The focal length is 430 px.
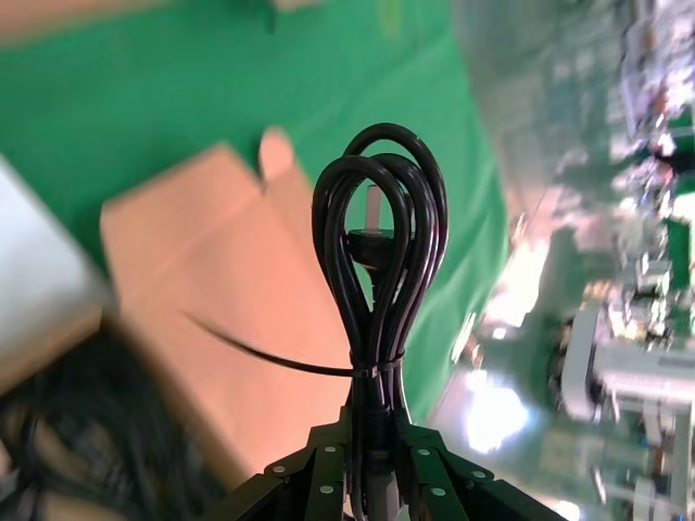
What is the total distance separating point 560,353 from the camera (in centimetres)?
352.6

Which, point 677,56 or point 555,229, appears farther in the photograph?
point 677,56

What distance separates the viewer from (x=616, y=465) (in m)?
3.422

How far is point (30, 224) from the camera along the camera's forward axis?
23.4cm

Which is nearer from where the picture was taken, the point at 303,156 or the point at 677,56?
the point at 303,156

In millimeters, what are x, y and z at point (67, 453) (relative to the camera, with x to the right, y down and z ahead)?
(-145, 98, 216)

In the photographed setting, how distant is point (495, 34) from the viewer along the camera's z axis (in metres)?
2.764

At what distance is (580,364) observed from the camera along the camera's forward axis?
334.1cm

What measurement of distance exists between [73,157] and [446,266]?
0.455 metres

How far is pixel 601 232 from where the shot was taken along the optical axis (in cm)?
468.1

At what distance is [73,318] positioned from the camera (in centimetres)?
21.9

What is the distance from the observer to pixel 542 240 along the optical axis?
3388 mm

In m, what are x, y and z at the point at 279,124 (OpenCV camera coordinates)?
(-0.063, -0.125, 0.382)

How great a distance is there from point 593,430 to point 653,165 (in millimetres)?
3858

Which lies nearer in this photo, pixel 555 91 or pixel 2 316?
pixel 2 316

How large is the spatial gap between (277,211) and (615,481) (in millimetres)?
4147

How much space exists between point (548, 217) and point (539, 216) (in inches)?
8.79

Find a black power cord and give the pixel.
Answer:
(380, 250)
